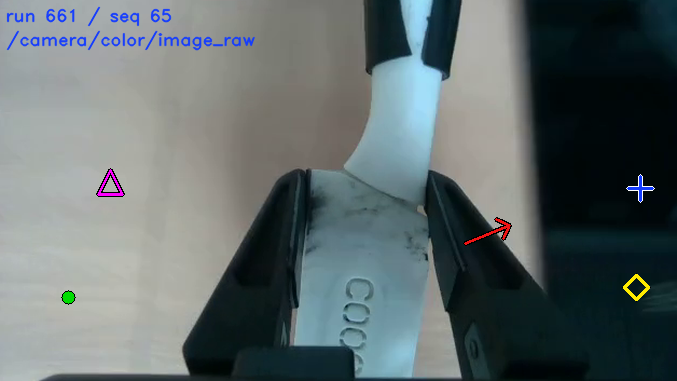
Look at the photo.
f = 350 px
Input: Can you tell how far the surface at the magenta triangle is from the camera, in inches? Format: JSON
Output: {"value_in": 7.8}
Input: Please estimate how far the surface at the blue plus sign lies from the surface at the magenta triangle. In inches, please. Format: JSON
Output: {"value_in": 11.6}
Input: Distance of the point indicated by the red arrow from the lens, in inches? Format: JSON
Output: {"value_in": 7.4}
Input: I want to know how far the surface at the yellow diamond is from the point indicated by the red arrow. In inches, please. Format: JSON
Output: {"value_in": 2.8}
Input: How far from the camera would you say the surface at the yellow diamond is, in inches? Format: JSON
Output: {"value_in": 7.1}
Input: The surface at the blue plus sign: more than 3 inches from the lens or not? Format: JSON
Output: {"value": true}
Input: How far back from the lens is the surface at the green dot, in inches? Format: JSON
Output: {"value_in": 7.2}
